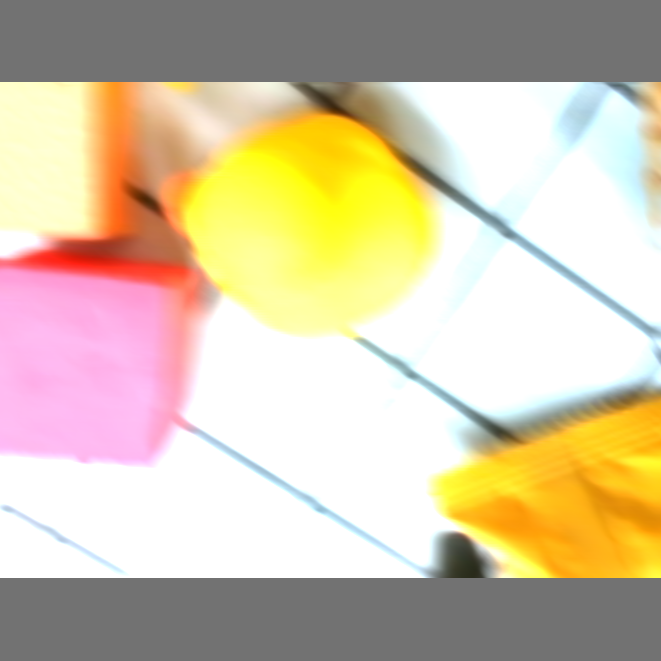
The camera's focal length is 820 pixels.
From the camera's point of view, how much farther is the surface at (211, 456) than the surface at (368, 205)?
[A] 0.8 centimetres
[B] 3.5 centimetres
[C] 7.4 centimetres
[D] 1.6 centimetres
B
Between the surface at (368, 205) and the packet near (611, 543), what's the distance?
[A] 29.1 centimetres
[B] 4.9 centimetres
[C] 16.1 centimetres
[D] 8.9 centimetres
D
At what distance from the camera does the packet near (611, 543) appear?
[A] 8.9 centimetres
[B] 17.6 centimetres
B
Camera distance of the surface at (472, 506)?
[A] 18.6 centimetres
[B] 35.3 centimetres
A
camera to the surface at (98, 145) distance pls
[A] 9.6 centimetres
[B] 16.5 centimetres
B
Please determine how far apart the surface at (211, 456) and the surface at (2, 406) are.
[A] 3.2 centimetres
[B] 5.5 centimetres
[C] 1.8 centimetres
B
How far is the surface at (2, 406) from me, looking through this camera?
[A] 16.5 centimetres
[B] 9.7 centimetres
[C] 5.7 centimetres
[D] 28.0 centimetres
A
